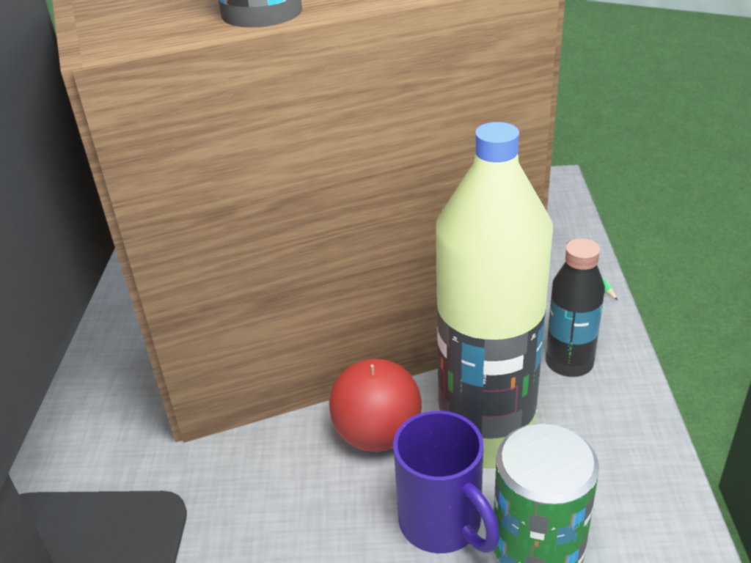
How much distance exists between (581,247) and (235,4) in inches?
14.59

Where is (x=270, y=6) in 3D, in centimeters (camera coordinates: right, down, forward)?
(-7.5, -19.7, 59.2)

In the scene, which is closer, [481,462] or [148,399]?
[481,462]

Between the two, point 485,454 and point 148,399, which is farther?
point 148,399

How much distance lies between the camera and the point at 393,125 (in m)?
0.661

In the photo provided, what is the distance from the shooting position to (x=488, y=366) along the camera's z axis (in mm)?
662

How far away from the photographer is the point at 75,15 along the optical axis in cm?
64.2

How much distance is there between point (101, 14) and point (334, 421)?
1.269 feet

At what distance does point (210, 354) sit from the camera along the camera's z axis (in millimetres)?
733

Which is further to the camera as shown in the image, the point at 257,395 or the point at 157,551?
the point at 257,395

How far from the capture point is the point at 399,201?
0.706 meters

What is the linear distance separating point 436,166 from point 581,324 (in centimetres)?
21.4

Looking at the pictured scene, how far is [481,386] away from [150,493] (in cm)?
30.5

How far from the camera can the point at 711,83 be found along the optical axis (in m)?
2.957

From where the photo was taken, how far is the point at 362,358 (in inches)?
31.42

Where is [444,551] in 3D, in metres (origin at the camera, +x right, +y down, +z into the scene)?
(0.056, 0.219, 0.672)

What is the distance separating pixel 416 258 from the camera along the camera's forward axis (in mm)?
749
